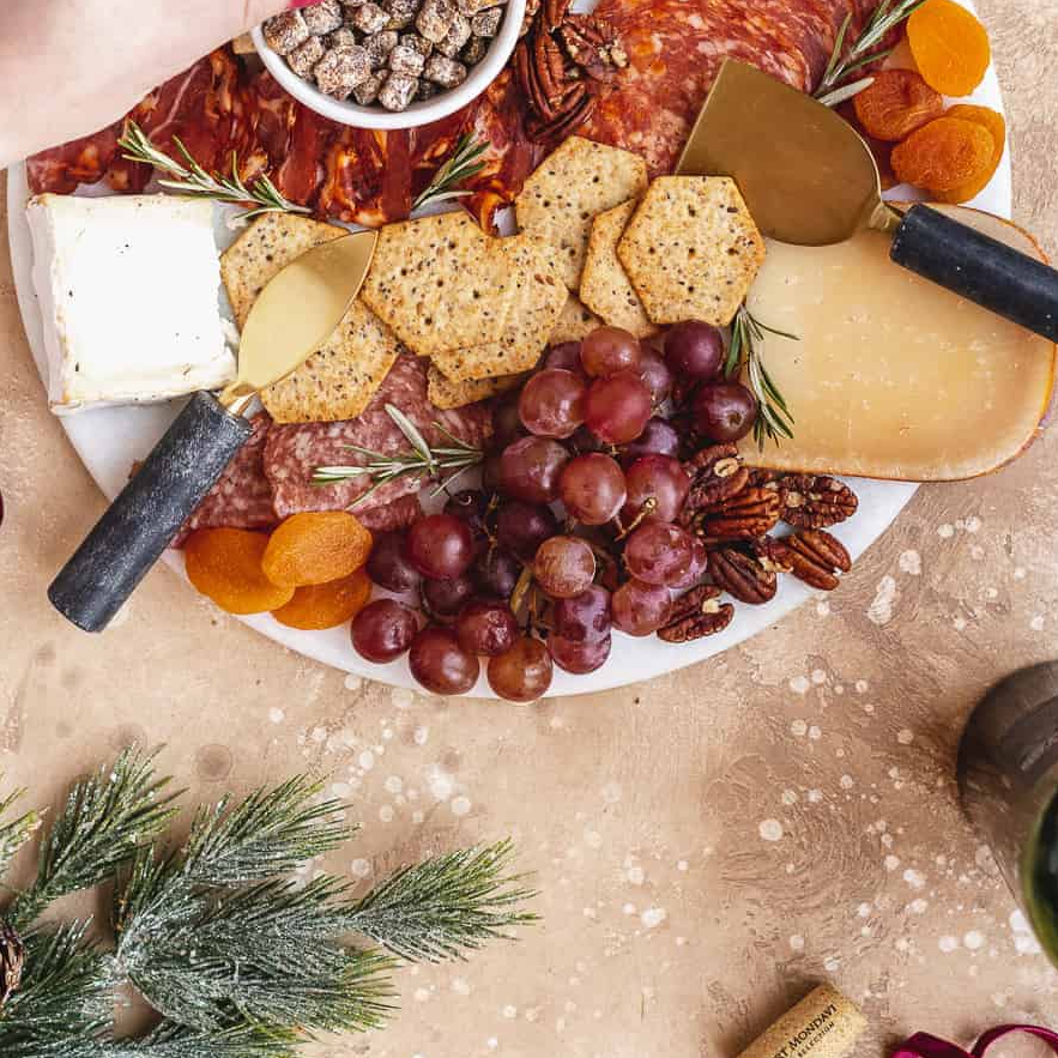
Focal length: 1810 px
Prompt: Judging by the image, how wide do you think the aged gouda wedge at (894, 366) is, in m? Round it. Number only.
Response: 0.09

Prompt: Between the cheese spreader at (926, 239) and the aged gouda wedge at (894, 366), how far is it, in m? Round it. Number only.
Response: 0.04

